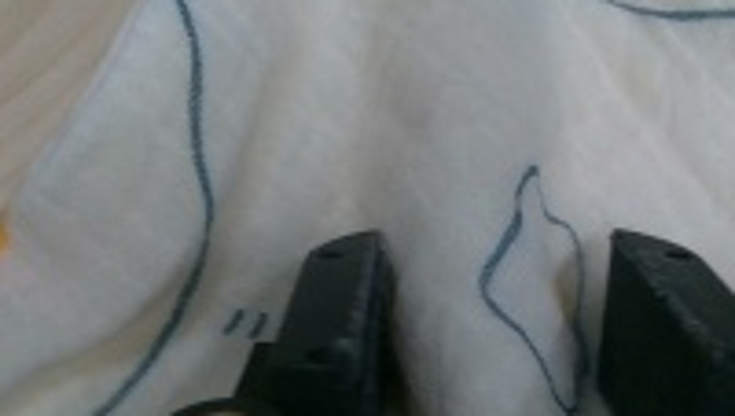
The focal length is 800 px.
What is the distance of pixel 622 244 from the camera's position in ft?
0.297

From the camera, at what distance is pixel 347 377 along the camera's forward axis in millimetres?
71

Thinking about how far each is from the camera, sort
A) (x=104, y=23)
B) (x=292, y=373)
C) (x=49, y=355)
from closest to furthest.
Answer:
(x=292, y=373), (x=49, y=355), (x=104, y=23)

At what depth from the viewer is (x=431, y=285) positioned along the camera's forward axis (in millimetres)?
93

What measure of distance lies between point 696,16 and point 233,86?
2.58 inches

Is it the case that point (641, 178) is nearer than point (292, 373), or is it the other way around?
point (292, 373)

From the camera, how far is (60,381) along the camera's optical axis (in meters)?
0.097

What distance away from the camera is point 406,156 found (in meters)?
0.100

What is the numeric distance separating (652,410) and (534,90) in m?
0.044

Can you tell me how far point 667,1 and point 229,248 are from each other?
70mm

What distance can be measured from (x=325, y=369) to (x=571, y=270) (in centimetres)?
4.0

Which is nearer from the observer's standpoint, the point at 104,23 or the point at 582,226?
the point at 582,226

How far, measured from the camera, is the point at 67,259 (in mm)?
101

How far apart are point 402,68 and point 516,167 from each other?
0.021 m

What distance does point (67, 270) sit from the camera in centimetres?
10.0

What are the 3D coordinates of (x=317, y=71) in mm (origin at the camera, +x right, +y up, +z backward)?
(-7, 19, -112)

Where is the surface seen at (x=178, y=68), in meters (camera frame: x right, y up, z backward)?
(-0.026, 0.019, -0.112)

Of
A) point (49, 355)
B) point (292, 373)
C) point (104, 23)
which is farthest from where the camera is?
point (104, 23)

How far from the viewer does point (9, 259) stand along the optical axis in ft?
0.336

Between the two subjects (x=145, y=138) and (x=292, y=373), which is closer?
(x=292, y=373)

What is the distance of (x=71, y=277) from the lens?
100 millimetres

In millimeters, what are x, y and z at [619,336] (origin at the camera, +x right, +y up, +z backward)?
(29, -15, -88)
